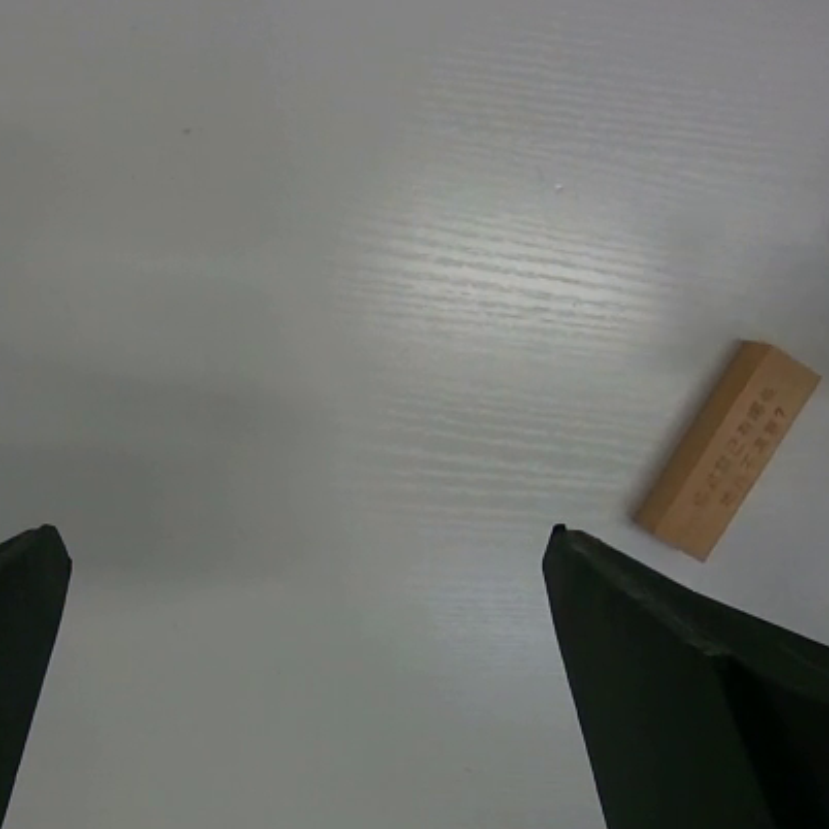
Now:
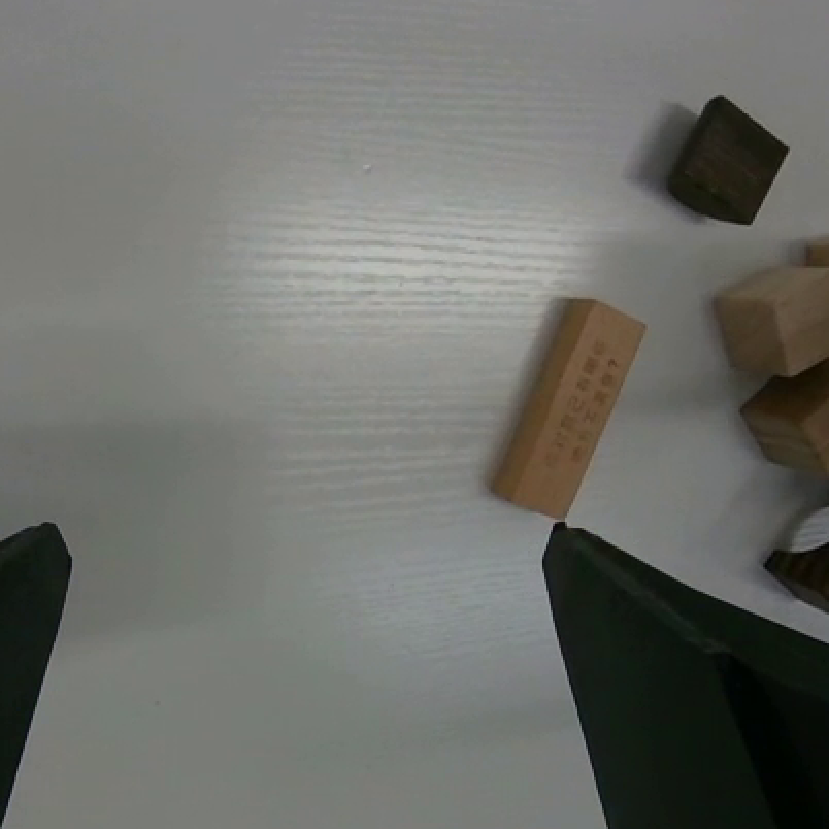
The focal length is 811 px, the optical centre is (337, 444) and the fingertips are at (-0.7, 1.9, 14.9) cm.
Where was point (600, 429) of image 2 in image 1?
[755, 476]
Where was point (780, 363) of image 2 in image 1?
out of view
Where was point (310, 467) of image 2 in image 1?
[458, 470]
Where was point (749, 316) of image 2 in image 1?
out of view
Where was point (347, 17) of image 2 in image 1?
[561, 39]
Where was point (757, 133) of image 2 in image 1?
out of view
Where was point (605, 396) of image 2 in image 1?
[765, 444]
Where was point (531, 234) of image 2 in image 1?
[716, 271]
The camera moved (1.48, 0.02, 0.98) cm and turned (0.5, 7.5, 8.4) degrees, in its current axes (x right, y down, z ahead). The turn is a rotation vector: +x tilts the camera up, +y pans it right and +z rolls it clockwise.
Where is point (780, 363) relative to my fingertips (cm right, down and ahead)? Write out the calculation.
Match in image 1: out of view, so can't triangulate
Depth by eye: about 28.5 cm
Right of the camera = (x - centre x) * depth / focal length = (780 - 337) * 28.5 / 811 = 15.6 cm
Down from the camera = (y - centre y) * depth / focal length = (363 - 444) * 28.5 / 811 = -2.8 cm
From the fingertips = (right, down, depth) - fingertips = (15.6, -2.8, 28.5) - (-0.7, 1.9, 14.9) = (16.3, -4.7, 13.6) cm
Would closing now pinch that exact spot? no
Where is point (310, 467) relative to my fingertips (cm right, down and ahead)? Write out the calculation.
Match in image 1: (458, 470)
Lens distortion: small
Without the rotation = (458, 470) rotated by (-0.5, -7.5, -8.4) degrees = (354, 467)
Shift in x = 354 - 310 = 44 px
Pixels from centre = 354 - 337 = 17 px
Depth = (focal length * move right - pixels from centre * move ahead) / shift = (811 * 1.48 - 17 * 0.98) / 44 = (1200.28 - 16.66) / 44 = 1183.62 / 44 = 26.9 cm
Right of the camera = (x - centre x) * depth / focal length = (310 - 337) * 26.9 / 811 = -0.9 cm
Down from the camera = (y - centre y) * depth / focal length = (467 - 444) * 26.9 / 811 = 0.8 cm
From the fingertips = (right, down, depth) - fingertips = (-0.9, 0.8, 26.9) - (-0.7, 1.9, 14.9) = (-0.2, -1.1, 12.0) cm
Would closing now pinch that exact spot? no
